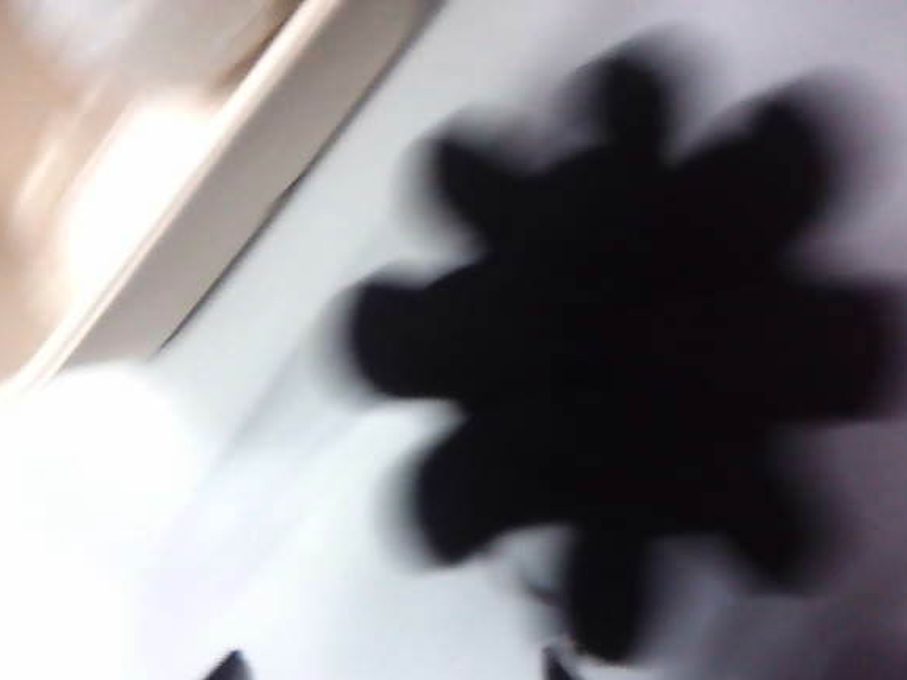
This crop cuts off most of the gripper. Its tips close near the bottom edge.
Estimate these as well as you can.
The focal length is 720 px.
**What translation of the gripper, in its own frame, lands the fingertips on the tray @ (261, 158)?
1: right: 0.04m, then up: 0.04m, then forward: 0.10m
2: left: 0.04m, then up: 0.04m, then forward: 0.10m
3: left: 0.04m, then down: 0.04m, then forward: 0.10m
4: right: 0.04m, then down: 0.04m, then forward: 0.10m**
2

